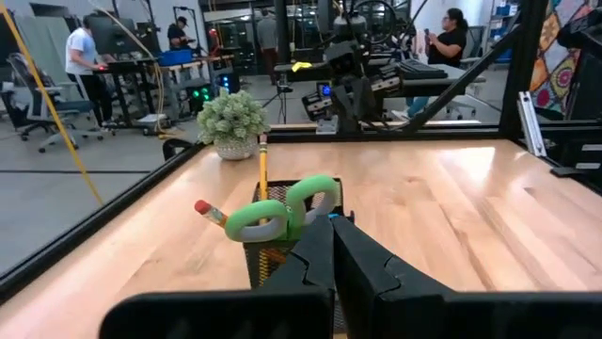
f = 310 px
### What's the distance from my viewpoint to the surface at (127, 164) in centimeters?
Approx. 313 centimeters.

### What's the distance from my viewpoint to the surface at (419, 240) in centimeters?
Approx. 37 centimeters.

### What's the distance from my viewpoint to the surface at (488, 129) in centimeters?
Approx. 72 centimeters.

